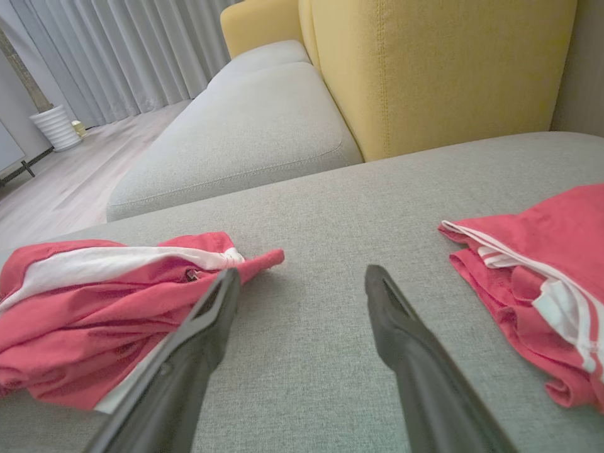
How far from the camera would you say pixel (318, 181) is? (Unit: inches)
around 16.5 inches

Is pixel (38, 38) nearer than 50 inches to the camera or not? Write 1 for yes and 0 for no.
0

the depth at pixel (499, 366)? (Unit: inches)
around 6.8 inches

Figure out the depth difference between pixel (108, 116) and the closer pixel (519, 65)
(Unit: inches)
around 126.6 inches

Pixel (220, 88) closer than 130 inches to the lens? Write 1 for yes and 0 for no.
1

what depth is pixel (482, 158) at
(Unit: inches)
around 14.8 inches

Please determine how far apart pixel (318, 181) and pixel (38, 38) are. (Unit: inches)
around 172.9 inches

